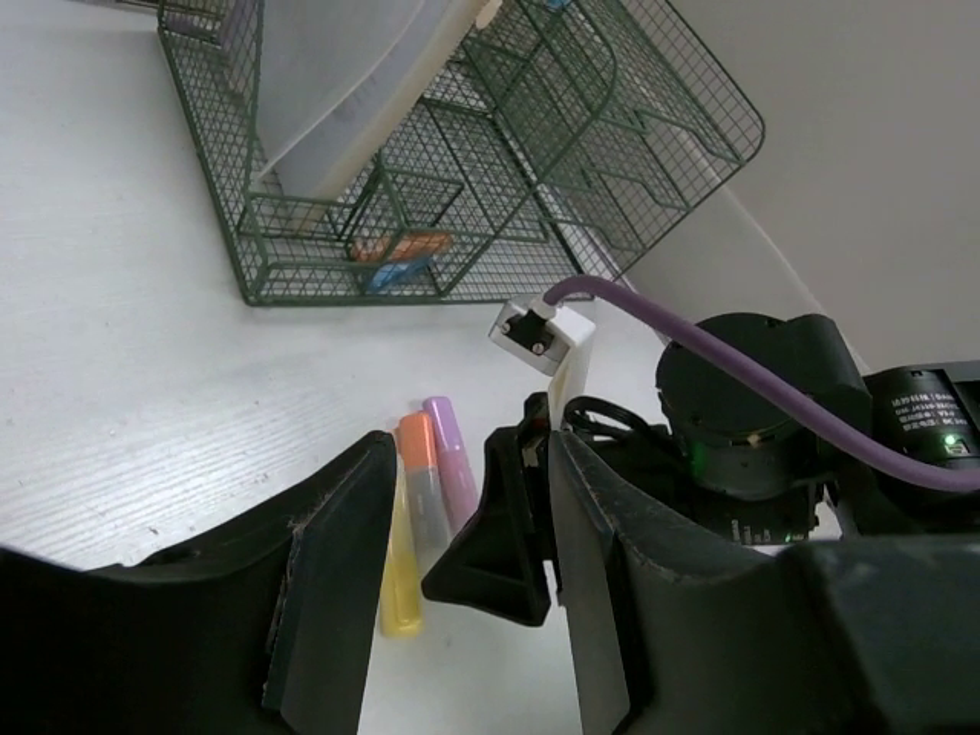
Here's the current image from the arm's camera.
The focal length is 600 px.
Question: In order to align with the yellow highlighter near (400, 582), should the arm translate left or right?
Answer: Left.

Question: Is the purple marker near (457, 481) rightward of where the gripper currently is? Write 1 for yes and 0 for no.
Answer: 0

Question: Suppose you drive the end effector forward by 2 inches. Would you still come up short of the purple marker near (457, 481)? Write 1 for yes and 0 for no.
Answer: 1

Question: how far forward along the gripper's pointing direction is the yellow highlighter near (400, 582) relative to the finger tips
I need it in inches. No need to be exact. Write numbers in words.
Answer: Two inches.

